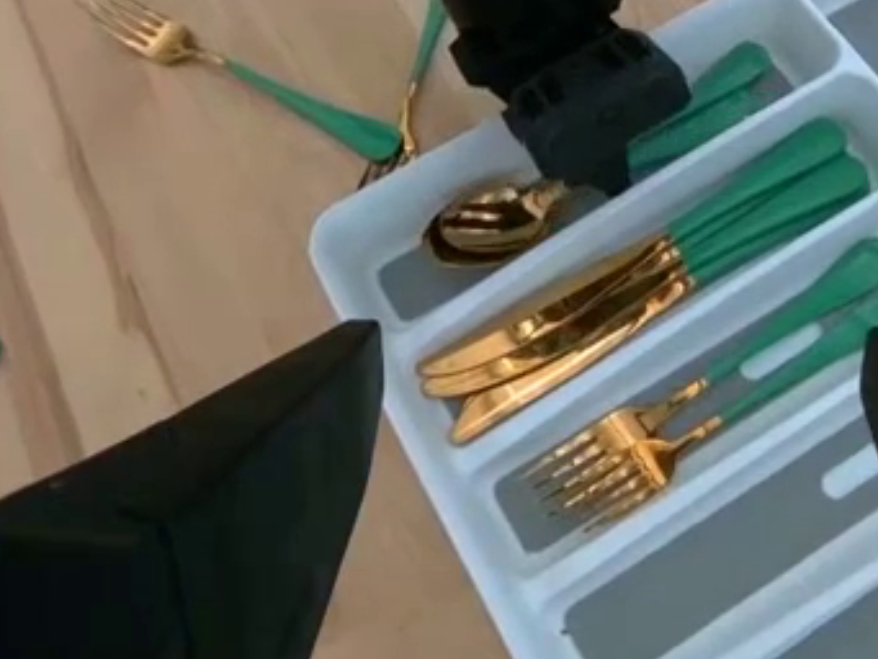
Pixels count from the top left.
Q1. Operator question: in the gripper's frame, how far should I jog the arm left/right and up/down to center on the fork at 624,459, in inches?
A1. 0.9 in to the right and 6.7 in down.

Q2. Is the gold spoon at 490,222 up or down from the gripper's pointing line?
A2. Down.

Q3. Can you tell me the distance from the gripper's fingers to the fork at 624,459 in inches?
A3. 10.4 in.

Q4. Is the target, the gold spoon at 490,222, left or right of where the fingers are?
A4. Left.

